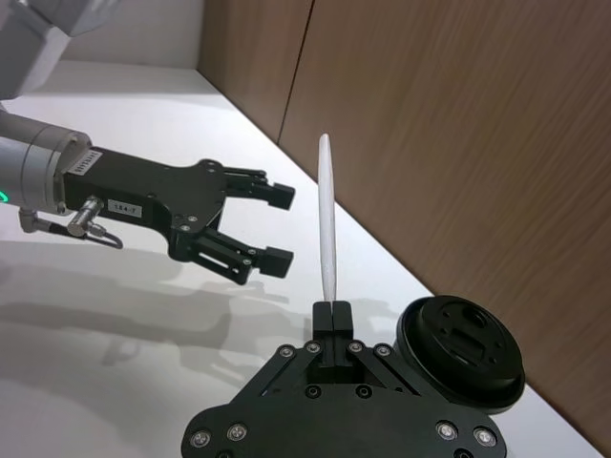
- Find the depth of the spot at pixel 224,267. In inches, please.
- Roughly 9.7 in
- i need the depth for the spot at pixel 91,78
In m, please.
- Roughly 0.648 m
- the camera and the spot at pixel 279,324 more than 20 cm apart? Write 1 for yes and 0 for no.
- 1
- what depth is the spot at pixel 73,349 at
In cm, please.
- Roughly 27.9 cm
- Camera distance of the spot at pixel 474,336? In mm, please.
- Roughly 251 mm
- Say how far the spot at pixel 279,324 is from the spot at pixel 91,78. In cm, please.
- Roughly 57.9 cm
